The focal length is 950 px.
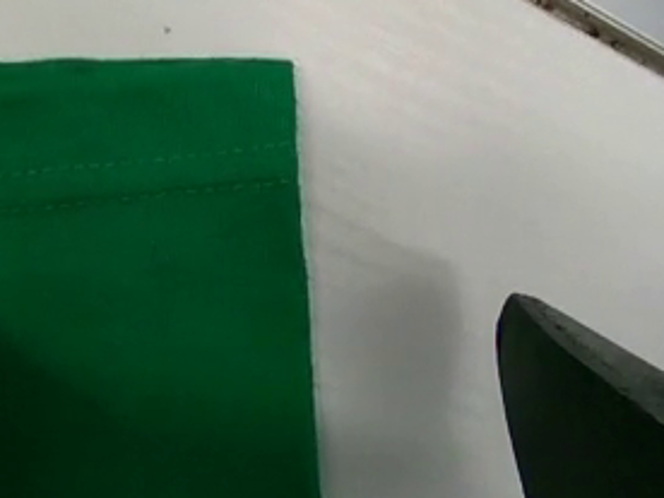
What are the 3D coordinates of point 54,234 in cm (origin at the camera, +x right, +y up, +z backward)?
(-4.6, 0.2, -15.6)

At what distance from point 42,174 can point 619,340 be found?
0.353 feet

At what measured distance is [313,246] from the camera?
0.166 meters

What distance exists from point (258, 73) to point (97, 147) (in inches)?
1.20

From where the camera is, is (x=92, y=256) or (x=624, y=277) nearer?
(x=92, y=256)

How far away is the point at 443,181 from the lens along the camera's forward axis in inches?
6.74

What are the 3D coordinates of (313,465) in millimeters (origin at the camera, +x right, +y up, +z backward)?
(-3, -37, -166)

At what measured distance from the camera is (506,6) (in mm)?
173

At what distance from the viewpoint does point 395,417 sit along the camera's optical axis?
0.170 metres

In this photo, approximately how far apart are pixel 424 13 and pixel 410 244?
41 mm

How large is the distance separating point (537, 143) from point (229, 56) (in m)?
0.058

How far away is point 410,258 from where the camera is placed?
17.0 cm

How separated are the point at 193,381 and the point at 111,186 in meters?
0.036

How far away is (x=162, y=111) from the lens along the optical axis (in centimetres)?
15.9

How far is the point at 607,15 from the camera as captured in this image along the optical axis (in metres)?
0.182

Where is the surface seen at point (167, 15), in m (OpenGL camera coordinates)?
(-0.028, 0.040, -0.160)

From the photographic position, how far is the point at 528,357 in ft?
0.455

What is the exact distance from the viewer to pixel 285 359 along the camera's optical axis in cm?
16.5

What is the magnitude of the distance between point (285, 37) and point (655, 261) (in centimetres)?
8.0

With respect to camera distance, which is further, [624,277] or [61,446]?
[624,277]
